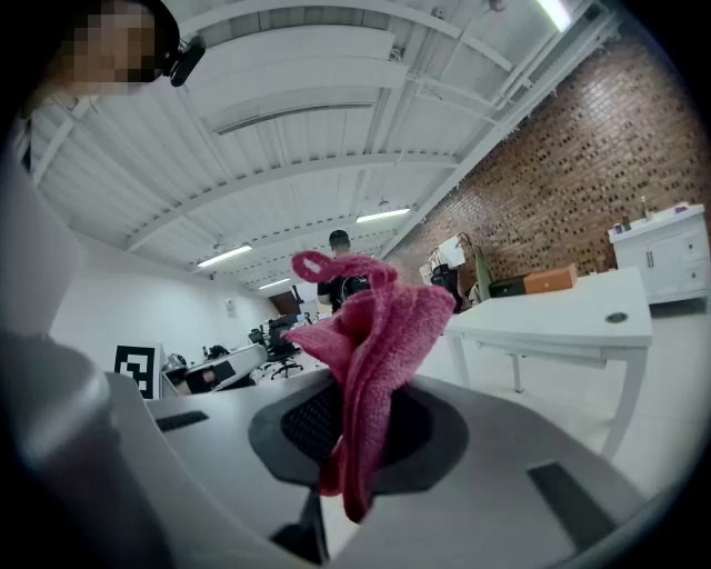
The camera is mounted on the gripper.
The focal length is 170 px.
Q: Is it more than 6 metres from the camera to point (343,199)? Answer yes or no.
A: no
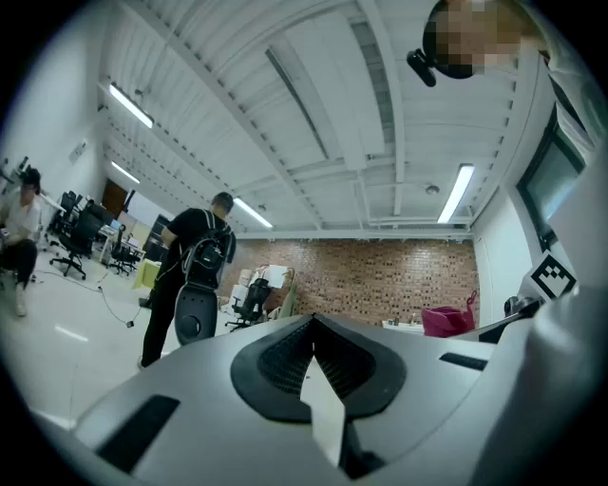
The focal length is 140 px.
Q: Is it more than 2 metres from the camera to point (377,294)? Answer yes or no.
A: yes
